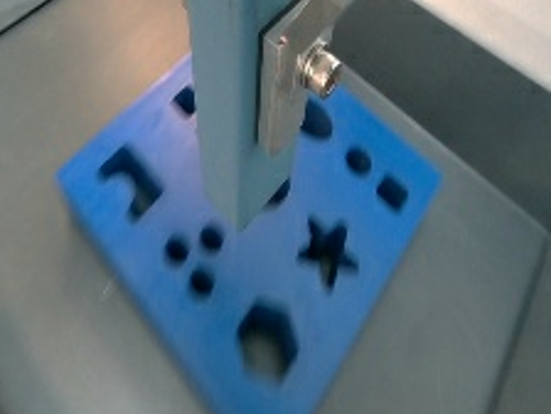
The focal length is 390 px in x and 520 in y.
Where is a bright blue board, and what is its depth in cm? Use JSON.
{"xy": [303, 282], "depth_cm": 27.7}
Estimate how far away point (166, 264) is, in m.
0.28
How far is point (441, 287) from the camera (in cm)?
33.3
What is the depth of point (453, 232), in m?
0.36
